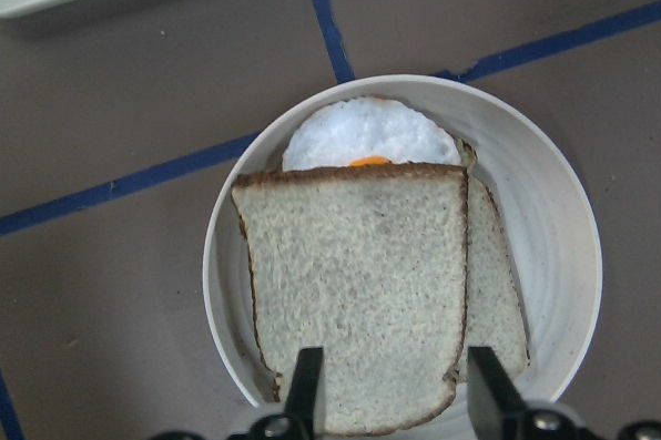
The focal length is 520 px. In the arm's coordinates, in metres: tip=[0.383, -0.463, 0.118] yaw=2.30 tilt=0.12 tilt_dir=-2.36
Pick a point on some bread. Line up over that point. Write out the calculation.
Bread: pixel (358, 246)
Where the gripper would land: (383, 311)
Offset right in the image ≈ -0.011 m
Offset up in the image ≈ 0.033 m
Image right, in the arm's axes = (cos(yaw), sin(yaw)) = (cos(2.30), sin(2.30)) = (-0.666, 0.746)
Image up, in the arm's axes = (-sin(yaw), cos(yaw)) = (-0.746, -0.666)
Move = offset right × image right + offset up × image up = -0.011 × (-0.666, 0.746) + 0.033 × (-0.746, -0.666) = (-0.017, -0.030) m
New position = tip + move = (0.383, -0.463) + (-0.017, -0.030) = (0.366, -0.493) m
Length of the move = √((-0.017)² + (-0.030)²) = 0.034 m
Lined up to begin with (within 0.02 m)? 0.034 ≥ 0.02, so no
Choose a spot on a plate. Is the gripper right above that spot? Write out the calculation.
Plate: pixel (546, 210)
Where the gripper would land: (383, 311)
Offset right in the image ≈ 0.087 m
Offset up in the image ≈ 0.047 m
Image right, in the arm's axes = (cos(yaw), sin(yaw)) = (cos(2.30), sin(2.30)) = (-0.666, 0.746)
Image up, in the arm's axes = (-sin(yaw), cos(yaw)) = (-0.746, -0.666)
Move = offset right × image right + offset up × image up = 0.087 × (-0.666, 0.746) + 0.047 × (-0.746, -0.666) = (-0.093, 0.034) m
New position = tip + move = (0.383, -0.463) + (-0.093, 0.034) = (0.290, -0.429) m
Length of the move = √((-0.093)² + 0.034²) = 0.099 m
Lined up (within 0.02 m)? 0.099 ≥ 0.02, so no
